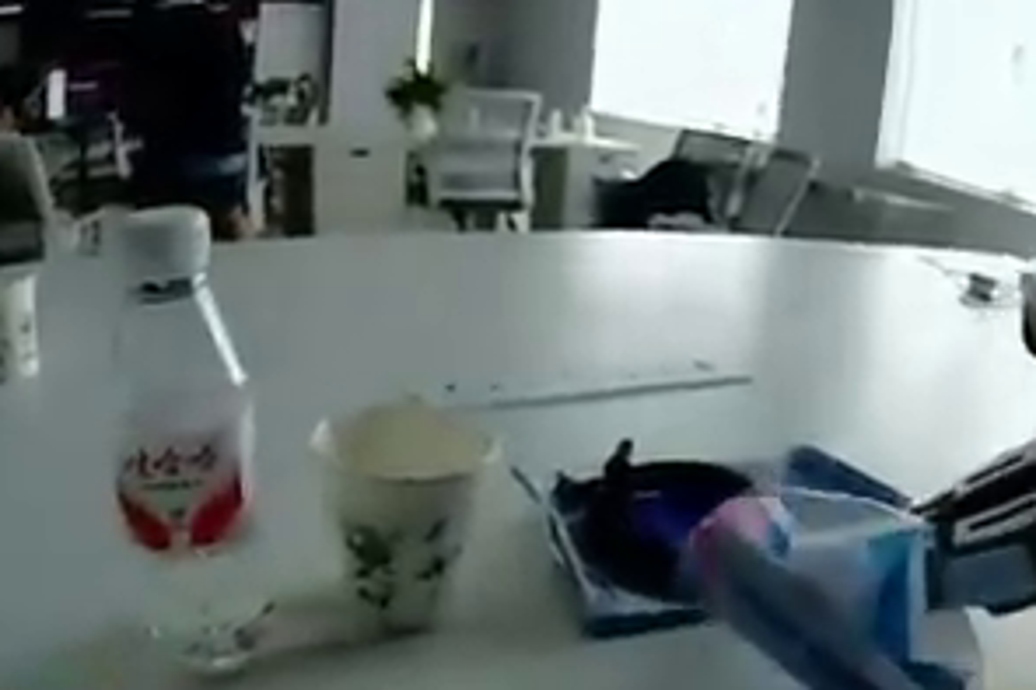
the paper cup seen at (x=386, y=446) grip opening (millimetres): 57
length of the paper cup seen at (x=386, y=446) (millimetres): 85
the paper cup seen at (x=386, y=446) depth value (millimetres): 321
